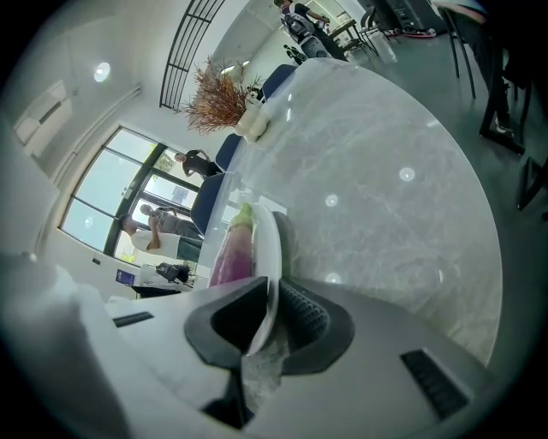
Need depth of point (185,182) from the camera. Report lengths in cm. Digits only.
355
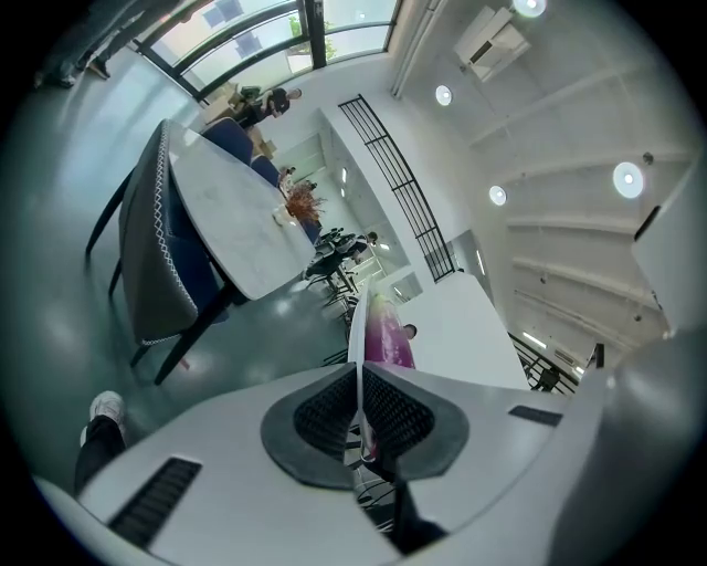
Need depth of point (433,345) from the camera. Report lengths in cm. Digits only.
311
